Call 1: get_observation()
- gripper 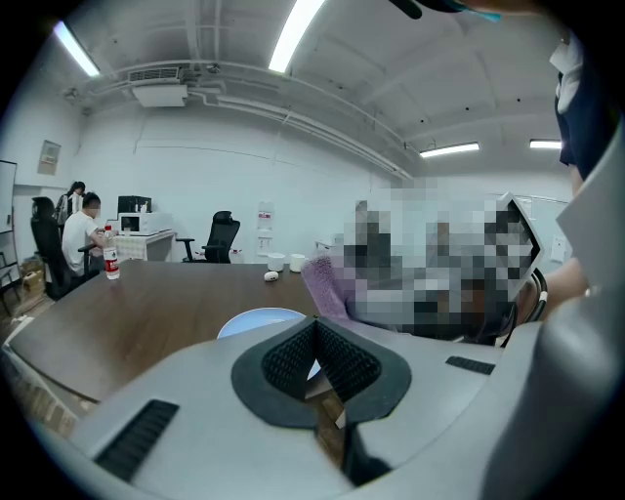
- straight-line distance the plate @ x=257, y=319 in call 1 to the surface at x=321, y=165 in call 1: 3.60 m
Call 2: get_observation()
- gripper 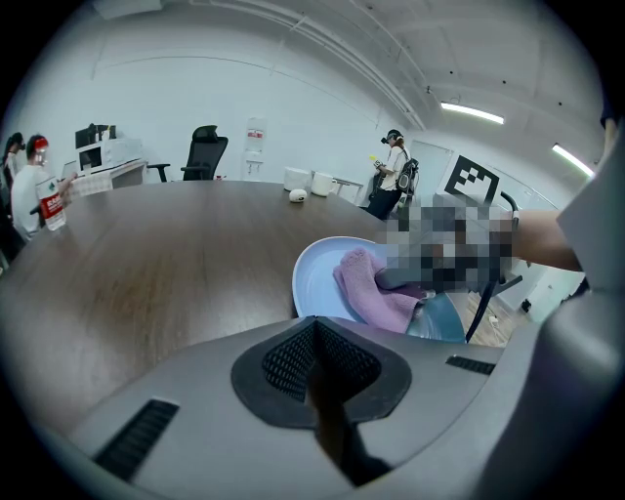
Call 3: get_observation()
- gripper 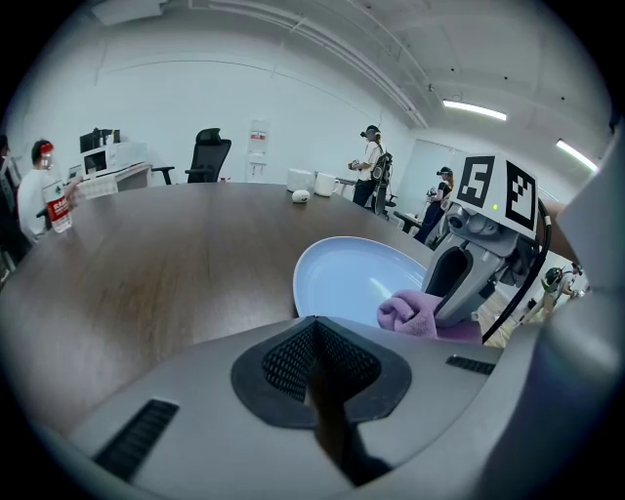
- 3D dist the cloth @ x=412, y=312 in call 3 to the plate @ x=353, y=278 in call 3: 0.10 m
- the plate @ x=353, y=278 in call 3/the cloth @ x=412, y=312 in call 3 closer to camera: the cloth
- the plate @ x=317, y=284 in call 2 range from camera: 0.19 m
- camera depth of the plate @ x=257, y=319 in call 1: 0.40 m
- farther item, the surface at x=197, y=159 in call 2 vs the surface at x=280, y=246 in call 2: the surface at x=197, y=159 in call 2
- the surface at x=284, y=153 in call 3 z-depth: 2.22 m
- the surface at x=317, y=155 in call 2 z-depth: 2.54 m
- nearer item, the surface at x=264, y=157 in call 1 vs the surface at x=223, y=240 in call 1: the surface at x=223, y=240 in call 1
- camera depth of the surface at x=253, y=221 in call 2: 0.31 m
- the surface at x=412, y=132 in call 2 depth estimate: 3.54 m
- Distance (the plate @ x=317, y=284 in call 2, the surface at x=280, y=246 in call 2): 0.10 m
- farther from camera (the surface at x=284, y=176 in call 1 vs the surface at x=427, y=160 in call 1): the surface at x=427, y=160 in call 1
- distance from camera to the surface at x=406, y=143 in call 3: 3.64 m
